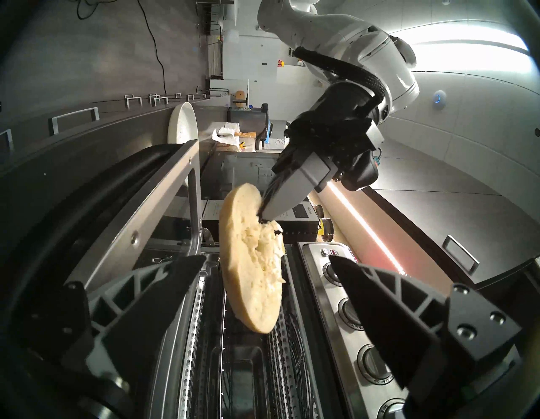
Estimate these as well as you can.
I need the actual distance from the pale bagel at column 251, row 278 to the point at column 166, row 354, not the on-screen one. Report lengths in centimeters. Reply in plain English.
Straight-line distance, the pale bagel at column 251, row 278 to the point at column 166, row 354: 15.3 cm.
What's the distance from my viewpoint to the pale bagel at column 251, row 278, in centimeters? Answer in a sentence.
From where the picture was taken, the pale bagel at column 251, row 278 is about 14.3 cm away.
How far back from the lens is the point at column 217, row 273, in centimeters? Answer in a sentence.
The depth of the point at column 217, row 273 is 37.8 cm.
Report the depth value at the point at column 166, row 354. Report lengths in centimeters. Answer in a sentence.
The point at column 166, row 354 appears at a camera distance of 19.2 cm.
Depth estimate for the point at column 165, row 314, please. Report lengths in centimeters. Answer in a sentence.
Measured from the camera, the point at column 165, row 314 is 7.7 cm away.
